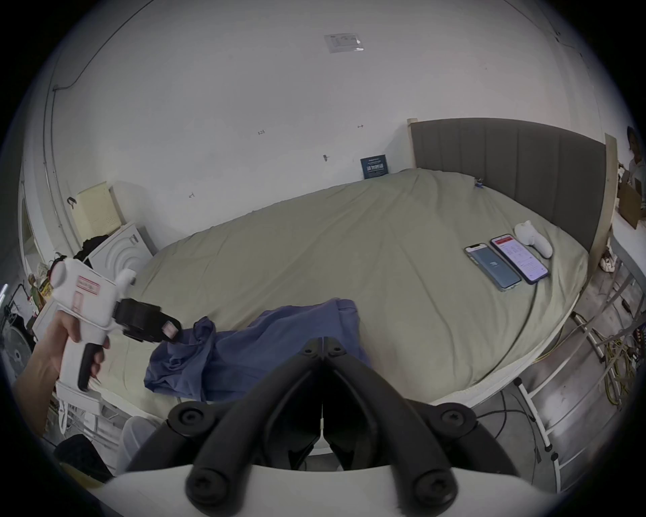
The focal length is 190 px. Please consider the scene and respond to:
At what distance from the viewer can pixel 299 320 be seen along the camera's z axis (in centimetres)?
29.2

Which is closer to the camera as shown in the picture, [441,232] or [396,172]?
[441,232]

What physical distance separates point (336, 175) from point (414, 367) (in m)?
1.181

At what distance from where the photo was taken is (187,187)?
108.3 cm

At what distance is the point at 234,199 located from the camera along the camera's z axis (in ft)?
3.854

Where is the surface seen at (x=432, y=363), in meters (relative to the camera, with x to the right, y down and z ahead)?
(0.149, 0.143, 0.209)

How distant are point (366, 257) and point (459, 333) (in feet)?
0.848

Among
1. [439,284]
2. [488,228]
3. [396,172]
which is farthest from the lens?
[396,172]

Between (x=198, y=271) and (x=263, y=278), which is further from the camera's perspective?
(x=198, y=271)

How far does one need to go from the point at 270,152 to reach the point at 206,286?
0.926 metres

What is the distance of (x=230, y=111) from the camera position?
87.1 cm

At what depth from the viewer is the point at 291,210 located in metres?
0.888

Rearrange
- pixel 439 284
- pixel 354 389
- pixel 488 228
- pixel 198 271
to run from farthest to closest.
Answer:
1. pixel 198 271
2. pixel 488 228
3. pixel 439 284
4. pixel 354 389

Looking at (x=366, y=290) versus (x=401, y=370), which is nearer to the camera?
(x=401, y=370)

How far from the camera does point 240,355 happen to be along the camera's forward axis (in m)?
0.270

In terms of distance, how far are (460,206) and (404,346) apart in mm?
506

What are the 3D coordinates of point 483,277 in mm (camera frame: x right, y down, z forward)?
(316, 38, 287)

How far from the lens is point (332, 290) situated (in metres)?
0.376

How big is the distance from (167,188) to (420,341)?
166.7 cm

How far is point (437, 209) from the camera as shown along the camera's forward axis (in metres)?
0.521

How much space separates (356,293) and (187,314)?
0.441 m

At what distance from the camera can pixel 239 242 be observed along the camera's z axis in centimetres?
71.9

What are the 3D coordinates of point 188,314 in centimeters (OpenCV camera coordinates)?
(-36.1, 15.1, 41.6)
